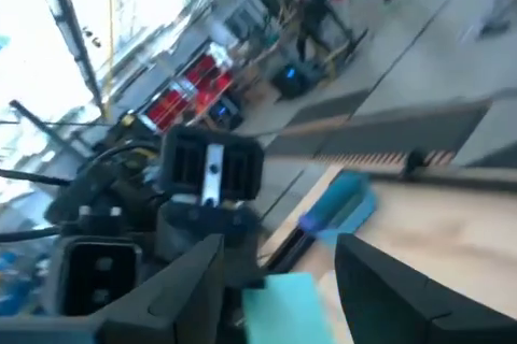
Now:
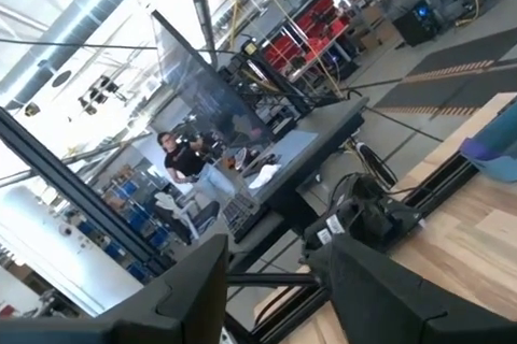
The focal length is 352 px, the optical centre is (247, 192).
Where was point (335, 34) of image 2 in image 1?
[220, 90]
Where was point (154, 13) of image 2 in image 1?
[14, 104]
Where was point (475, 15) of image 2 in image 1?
[331, 78]
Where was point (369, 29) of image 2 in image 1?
[251, 85]
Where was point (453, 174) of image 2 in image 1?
[297, 244]
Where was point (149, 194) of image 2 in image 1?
[32, 260]
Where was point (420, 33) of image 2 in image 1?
[293, 90]
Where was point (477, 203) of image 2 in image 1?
[315, 267]
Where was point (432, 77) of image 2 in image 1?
[305, 129]
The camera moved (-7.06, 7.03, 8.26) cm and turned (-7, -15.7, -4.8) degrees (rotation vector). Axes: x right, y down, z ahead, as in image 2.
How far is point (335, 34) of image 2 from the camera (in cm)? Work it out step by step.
Match in image 1: (220, 90)
Lens distortion: small
With the camera's turn undone = (220, 90) rotated by (7, 15.7, 4.8) degrees = (330, 41)
Shift in y = 41 - 34 = 7 px, too small to triangulate
Depth by eye ≈ 510.1 cm
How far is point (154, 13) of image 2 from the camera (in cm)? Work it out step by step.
Match in image 1: (14, 104)
Lens distortion: small
With the camera's turn undone = (14, 104) rotated by (7, 15.7, 4.8) degrees = (137, 57)
Shift in y = 57 - 13 = 44 px
Pixels from centre = 57 - 192 = -135 px
Depth = (focal length * move down - pixels from centre * move ahead) / shift = (352 * 7.03 - (-135) * 8.26) / 44 = (2474.56 - (-1115.1)) / 44 = 3589.66 / 44 = 81.6 cm
